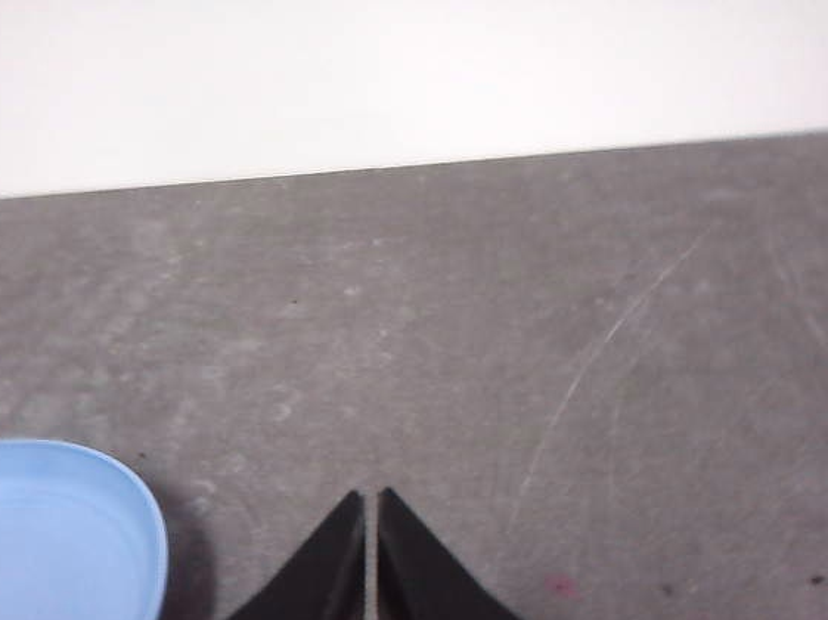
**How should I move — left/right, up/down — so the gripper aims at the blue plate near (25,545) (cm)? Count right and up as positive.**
-14.7, -10.9

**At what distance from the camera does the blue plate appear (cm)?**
28.7

